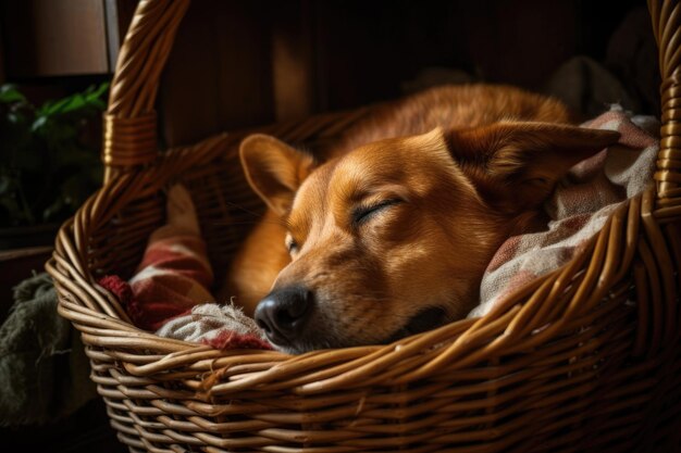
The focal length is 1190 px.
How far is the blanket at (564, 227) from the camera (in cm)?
77.0
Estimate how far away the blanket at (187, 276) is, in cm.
87.0
